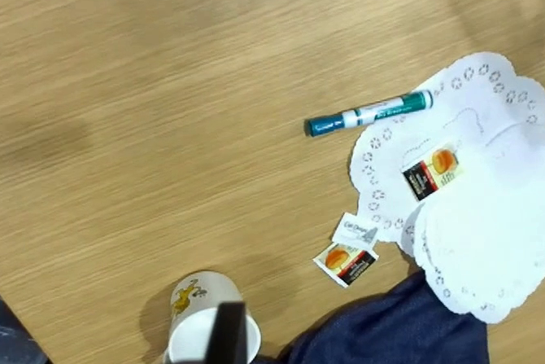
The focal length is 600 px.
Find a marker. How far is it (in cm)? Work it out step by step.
Pixel: (369, 114)
Opposite edges: (304, 130), (432, 97)
Size in pixels = √((432 − 304)² + (130 − 97)²) = 132 px
Actual size ≈ 13.4 cm
Distance = focal length × actual size / size in pixels = 600 × 13.4 / 132 = 60.9 cm
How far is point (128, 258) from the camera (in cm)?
63.0
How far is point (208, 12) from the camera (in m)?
0.528
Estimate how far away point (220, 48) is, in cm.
54.6
